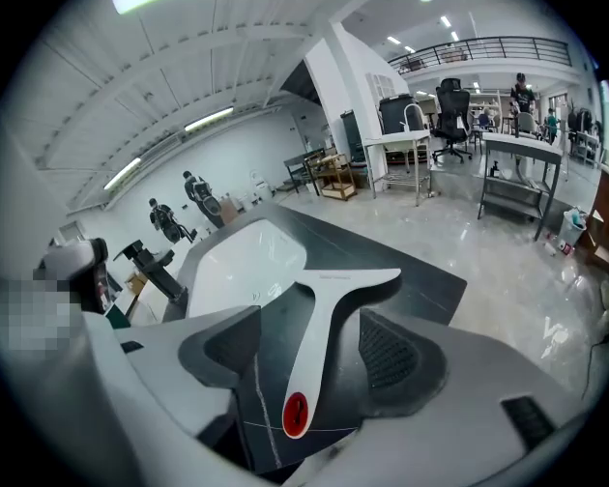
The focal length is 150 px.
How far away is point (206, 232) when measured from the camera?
88.86 inches

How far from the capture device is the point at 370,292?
169 millimetres

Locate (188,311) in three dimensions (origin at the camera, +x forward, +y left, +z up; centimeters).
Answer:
(26.9, 26.6, -15.7)

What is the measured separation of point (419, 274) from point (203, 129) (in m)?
5.248

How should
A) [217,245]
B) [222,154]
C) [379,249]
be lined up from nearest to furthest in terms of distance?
[379,249], [217,245], [222,154]

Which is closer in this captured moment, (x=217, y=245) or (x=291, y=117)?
(x=217, y=245)

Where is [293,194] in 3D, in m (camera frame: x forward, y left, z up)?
(3.651, 0.289, 1.259)

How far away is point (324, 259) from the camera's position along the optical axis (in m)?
0.251

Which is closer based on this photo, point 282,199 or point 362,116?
point 362,116

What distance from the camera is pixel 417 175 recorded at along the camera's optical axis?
1.264 m

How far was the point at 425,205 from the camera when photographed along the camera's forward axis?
1.433 metres

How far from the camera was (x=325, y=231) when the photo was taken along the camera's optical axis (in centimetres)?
31.9

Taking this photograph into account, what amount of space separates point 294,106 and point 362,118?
13.326 ft

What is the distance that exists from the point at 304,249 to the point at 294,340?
0.567ft

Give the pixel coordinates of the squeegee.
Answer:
[320, 315]

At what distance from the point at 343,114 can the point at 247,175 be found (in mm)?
3359

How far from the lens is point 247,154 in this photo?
157.40 inches

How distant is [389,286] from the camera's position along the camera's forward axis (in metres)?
0.164
